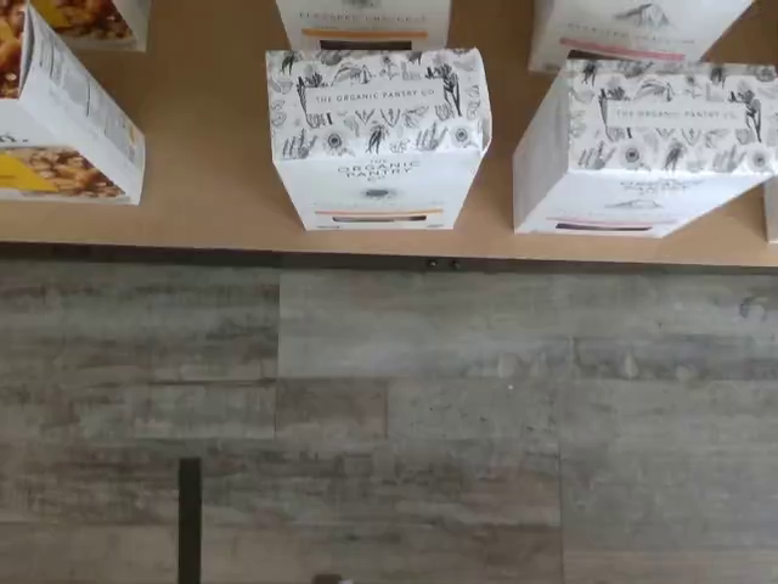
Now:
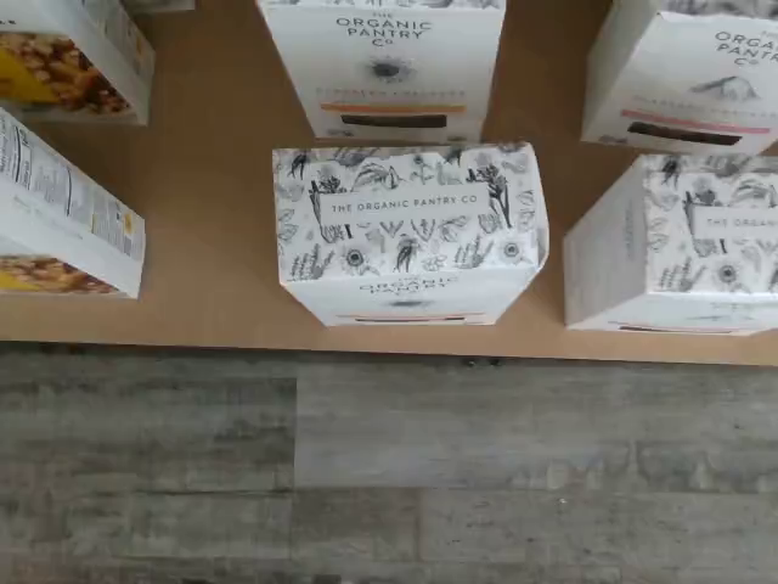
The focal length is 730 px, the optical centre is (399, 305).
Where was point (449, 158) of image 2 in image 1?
[411, 59]
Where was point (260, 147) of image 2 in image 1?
[248, 72]
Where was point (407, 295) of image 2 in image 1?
[377, 181]
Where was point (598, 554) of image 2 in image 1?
[540, 431]
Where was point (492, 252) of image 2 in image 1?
[446, 137]
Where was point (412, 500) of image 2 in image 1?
[382, 388]
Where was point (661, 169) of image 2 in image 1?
[582, 71]
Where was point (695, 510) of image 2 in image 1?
[624, 394]
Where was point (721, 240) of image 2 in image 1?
[628, 128]
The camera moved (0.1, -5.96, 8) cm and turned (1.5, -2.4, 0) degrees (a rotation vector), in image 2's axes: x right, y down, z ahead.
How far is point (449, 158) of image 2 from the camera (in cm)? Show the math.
In image 1: (411, 59)
Lens distortion: small
Corrected for the turn = (411, 59) rotated by (-1.5, 2.4, 0) degrees = (441, 80)
Disparity in y = 80 - 158 = -78 px
Pixels from centre = 80 - 305 = -225 px
Depth = (focal length × move down - pixels from centre × move ahead) / disparity = (730 × (-5.96) - (-225) × 8) / (-78) = (-4350.8 - (-1800)) / (-78) = -2550.8 / (-78) = 32.7 cm
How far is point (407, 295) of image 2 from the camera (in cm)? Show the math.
In image 1: (377, 181)
Lens distortion: small
Corrected for the turn = (377, 181) rotated by (-1.5, 2.4, 0) degrees = (408, 201)
Disparity in y = 201 - 295 = -94 px
Pixels from centre = 201 - 305 = -104 px
Depth = (focal length × move down - pixels from centre × move ahead) / disparity = (730 × (-5.96) - (-104) × 8) / (-94) = (-4350.8 - (-832)) / (-94) = -3518.8 / (-94) = 37.4 cm
